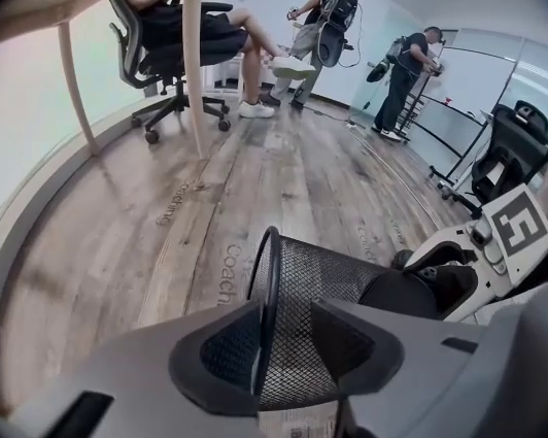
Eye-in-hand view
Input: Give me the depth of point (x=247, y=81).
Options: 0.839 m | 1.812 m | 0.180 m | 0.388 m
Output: 0.839 m
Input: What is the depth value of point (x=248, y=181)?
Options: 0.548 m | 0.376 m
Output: 0.548 m
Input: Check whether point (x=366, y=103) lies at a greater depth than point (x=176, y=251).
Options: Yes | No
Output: Yes
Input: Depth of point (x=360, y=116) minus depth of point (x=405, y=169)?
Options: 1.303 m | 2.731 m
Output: 1.303 m
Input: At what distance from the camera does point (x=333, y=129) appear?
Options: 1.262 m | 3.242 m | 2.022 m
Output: 1.262 m
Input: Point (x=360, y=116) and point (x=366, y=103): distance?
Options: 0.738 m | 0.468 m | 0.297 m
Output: 0.297 m
